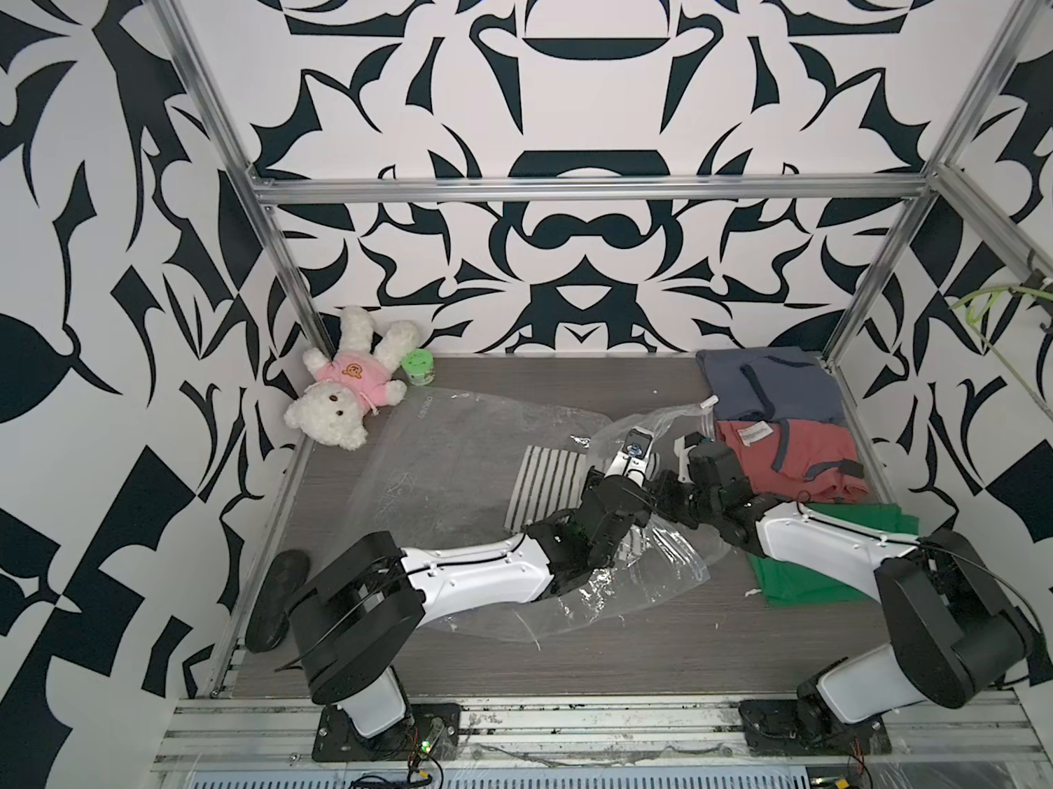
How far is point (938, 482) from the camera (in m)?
0.939
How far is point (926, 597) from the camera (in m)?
0.456
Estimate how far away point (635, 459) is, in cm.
68.1
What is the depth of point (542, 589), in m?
0.589
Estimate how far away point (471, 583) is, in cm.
51.0
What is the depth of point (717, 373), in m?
1.164
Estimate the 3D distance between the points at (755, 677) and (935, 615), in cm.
42.5
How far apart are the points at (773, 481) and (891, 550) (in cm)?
50.5
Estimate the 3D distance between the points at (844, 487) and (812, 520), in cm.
45.0
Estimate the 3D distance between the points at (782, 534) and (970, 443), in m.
0.475
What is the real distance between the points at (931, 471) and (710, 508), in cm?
52.0
